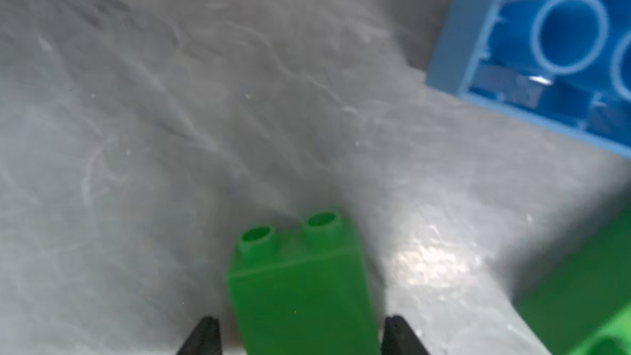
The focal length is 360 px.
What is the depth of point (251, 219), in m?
0.093
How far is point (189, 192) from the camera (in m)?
0.092
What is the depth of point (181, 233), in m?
0.094
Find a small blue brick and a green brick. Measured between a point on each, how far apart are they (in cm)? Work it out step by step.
Small blue brick: at (604, 37), depth ≈ 6.5 cm
Green brick: at (297, 278), depth ≈ 7.5 cm
Offset across the image ≈ 7.2 cm
Depth offset = 7.5 - 6.5 = 1.0 cm
Total distance = √(offset across the image² + depth offset²) = √(7.2² + 1.0²) = 7.3 cm
